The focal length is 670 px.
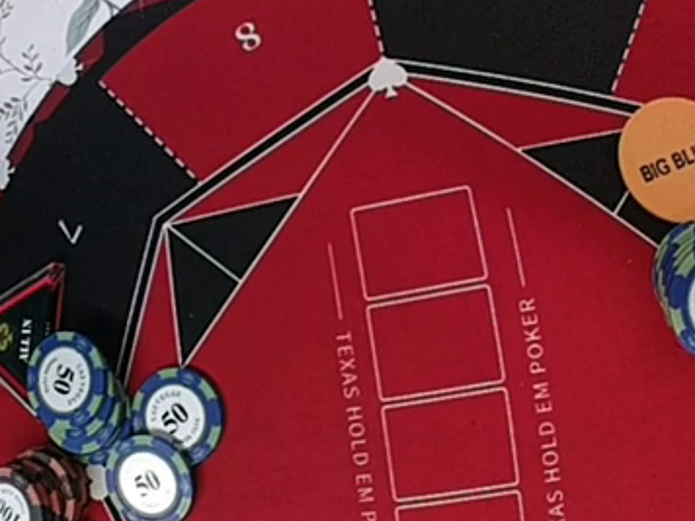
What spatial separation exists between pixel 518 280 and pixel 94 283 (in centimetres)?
17.2

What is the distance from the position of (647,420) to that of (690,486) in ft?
0.099

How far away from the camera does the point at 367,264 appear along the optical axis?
9.72 inches

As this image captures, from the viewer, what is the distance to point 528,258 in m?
0.236

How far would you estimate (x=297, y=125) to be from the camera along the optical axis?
26.3 cm

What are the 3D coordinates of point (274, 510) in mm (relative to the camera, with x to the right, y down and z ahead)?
(-27, 94, 238)

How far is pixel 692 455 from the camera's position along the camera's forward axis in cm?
21.1

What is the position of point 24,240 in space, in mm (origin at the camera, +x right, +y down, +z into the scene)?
(-148, -10, 281)

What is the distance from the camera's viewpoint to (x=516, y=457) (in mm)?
224

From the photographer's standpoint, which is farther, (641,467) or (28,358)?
(28,358)

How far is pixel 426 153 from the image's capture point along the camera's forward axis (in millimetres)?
250

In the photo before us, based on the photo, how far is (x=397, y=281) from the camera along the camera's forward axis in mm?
244

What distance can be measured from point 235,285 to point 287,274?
22mm

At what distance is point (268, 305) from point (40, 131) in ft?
0.477

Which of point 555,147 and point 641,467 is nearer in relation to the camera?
point 641,467

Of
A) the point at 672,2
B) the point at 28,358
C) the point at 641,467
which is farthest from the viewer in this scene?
the point at 28,358

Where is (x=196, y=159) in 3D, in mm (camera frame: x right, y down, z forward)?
(-62, -42, 270)

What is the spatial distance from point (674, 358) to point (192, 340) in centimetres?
18.3

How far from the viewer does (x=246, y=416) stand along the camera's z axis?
246 millimetres

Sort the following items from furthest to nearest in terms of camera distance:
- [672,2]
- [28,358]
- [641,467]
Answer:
[28,358], [672,2], [641,467]

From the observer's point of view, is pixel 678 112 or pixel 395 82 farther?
pixel 395 82

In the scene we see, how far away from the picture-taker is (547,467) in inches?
8.71

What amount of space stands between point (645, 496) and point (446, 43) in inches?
7.34
